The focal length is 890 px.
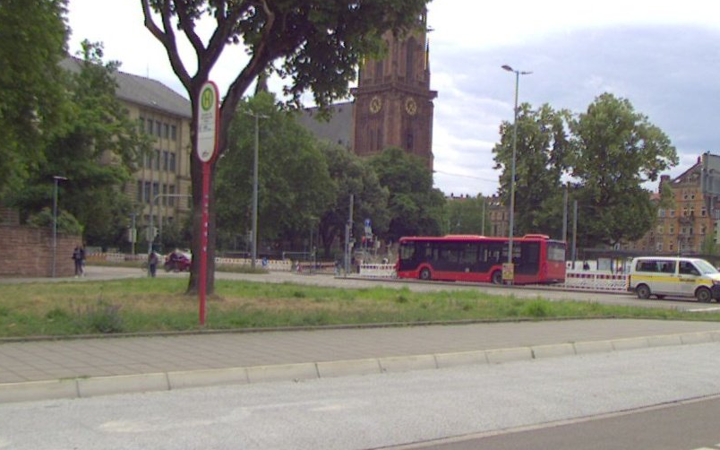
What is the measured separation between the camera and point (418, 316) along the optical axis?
1609 centimetres

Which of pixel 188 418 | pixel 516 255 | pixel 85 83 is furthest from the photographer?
pixel 85 83

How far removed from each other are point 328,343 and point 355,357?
123 centimetres

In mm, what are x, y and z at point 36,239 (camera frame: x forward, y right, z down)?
(41025, -14890, 683)

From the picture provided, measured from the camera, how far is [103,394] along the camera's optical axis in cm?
897

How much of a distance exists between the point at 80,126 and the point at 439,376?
48176mm

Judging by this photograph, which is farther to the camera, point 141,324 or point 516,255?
point 516,255

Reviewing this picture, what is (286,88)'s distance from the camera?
19426 millimetres

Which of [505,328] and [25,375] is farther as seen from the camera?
[505,328]

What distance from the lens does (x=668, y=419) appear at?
8983 mm

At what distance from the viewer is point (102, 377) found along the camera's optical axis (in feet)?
29.7

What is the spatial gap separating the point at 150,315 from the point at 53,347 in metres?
3.34

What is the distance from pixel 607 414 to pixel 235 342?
5.15 meters

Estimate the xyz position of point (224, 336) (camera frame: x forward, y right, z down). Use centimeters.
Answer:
(1278, -195, 155)

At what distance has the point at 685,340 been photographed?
15.7 meters

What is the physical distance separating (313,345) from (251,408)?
3.53 m

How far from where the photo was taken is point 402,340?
43.5 feet

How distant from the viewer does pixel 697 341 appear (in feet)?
52.1

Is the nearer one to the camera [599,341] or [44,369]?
[44,369]

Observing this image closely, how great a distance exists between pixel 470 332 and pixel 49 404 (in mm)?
7886

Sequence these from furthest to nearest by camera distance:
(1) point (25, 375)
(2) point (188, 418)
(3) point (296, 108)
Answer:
(3) point (296, 108)
(1) point (25, 375)
(2) point (188, 418)

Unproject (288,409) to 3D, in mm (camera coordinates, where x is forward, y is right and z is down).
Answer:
(8677, -695, 1746)

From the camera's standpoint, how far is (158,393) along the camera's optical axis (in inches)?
362
